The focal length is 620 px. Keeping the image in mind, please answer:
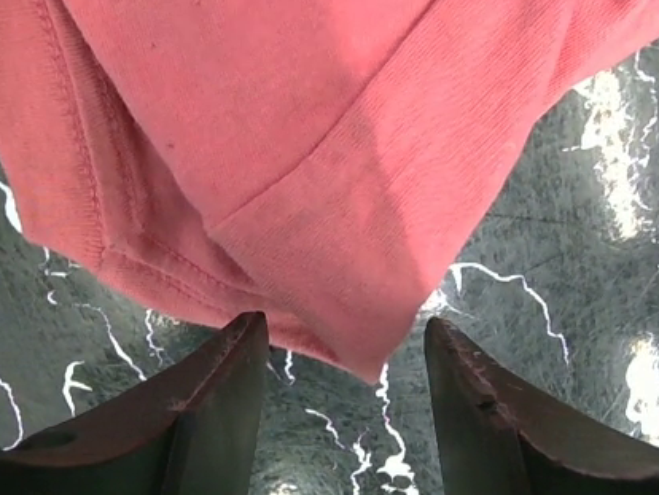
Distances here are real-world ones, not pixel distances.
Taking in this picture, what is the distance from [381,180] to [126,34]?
2.32 inches

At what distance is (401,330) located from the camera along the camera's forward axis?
0.489 ft

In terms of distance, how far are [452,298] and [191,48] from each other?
0.323 feet

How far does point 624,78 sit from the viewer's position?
0.162m

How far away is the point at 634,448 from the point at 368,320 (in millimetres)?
76

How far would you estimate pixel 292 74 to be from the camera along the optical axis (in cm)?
13.0

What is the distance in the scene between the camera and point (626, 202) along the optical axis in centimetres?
17.6

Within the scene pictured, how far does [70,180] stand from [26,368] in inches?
2.33

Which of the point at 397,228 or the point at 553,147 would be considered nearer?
the point at 397,228

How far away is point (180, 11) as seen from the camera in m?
0.123

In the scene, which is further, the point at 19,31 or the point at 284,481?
the point at 284,481

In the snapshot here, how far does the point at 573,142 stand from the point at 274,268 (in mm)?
90

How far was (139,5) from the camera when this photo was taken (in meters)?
0.122

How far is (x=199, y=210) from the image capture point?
13.5 centimetres

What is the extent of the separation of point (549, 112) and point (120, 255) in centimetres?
11.4

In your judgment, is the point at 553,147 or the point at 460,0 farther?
the point at 553,147

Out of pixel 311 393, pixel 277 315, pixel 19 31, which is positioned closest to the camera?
pixel 19 31

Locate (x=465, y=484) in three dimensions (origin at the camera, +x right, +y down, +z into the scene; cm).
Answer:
(2.4, 4.2, 10.8)

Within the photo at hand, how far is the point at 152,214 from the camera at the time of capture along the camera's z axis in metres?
0.145

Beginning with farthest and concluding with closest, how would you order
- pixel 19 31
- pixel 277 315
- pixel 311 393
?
pixel 311 393 → pixel 277 315 → pixel 19 31

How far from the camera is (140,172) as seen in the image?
0.141m

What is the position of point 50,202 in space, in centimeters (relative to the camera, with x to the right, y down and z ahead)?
(-6.2, -1.0, 13.9)

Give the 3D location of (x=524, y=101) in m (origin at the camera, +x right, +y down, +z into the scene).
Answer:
(0.043, -0.032, 0.134)
